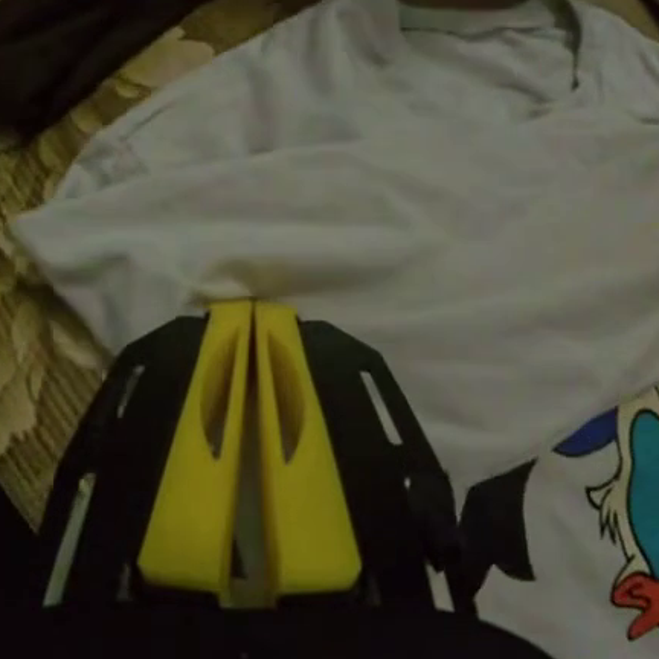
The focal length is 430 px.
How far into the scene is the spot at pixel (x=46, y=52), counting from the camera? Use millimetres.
179
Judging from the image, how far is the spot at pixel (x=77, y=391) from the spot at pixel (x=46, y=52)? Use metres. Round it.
0.19
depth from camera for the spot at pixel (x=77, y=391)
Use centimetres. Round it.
18
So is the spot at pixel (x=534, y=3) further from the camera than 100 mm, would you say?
Yes.
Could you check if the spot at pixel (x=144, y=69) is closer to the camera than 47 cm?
Yes.
